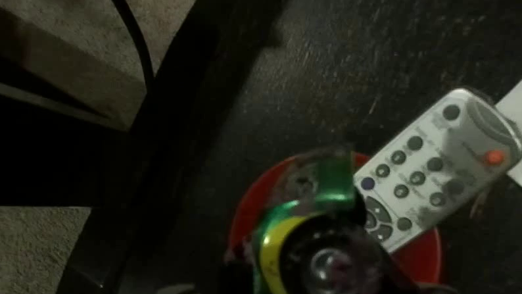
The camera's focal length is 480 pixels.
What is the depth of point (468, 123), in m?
0.23
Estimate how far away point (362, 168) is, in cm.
26.0
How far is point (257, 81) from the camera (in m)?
0.35
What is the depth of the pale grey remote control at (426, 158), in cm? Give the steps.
Physical size ≈ 4.6 cm
Edge pixels: (404, 129), (461, 204)
Apparent size = √((461 − 404)² + (204 − 129)²) = 94 px
Distance = focal length × physical size / apparent size = 480 × 4.6 / 94 = 23.5 cm
